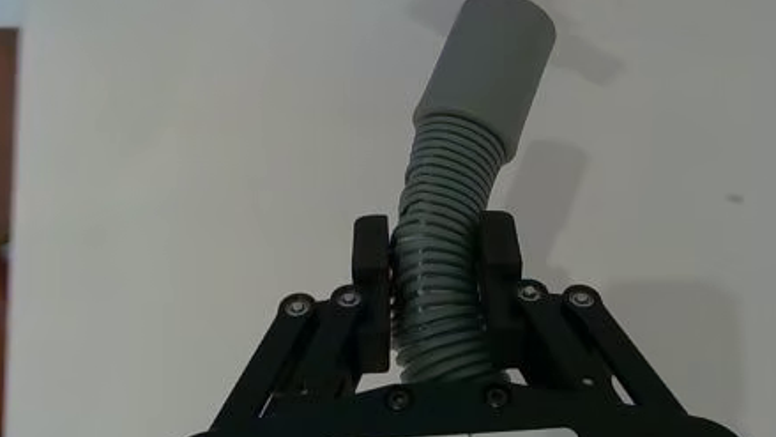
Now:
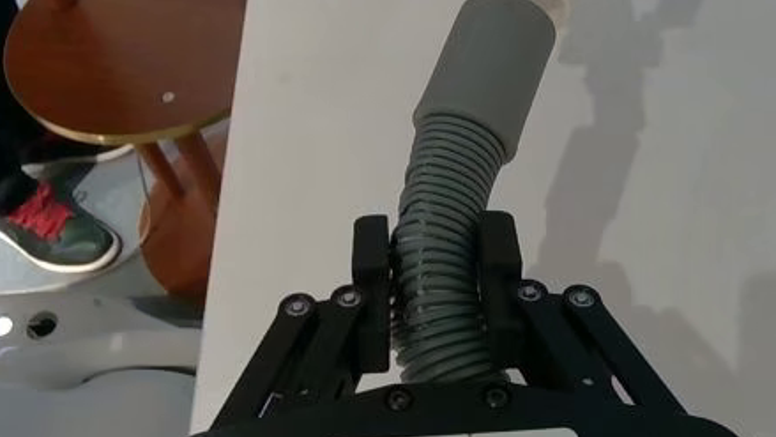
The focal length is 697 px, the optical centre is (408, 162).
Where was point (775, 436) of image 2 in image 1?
hidden
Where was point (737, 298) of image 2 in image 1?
hidden
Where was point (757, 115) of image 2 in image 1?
hidden
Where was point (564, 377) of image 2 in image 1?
on the gripper
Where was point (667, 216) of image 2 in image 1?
hidden
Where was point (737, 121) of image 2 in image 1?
hidden
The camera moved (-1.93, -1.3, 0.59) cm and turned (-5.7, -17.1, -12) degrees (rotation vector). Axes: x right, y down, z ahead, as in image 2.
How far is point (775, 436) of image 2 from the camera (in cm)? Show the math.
In image 1: hidden, so can't triangulate
Estimated depth ≈ 23.9 cm
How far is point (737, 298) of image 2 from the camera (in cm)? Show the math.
In image 1: hidden, so can't triangulate
Estimated depth ≈ 27.1 cm
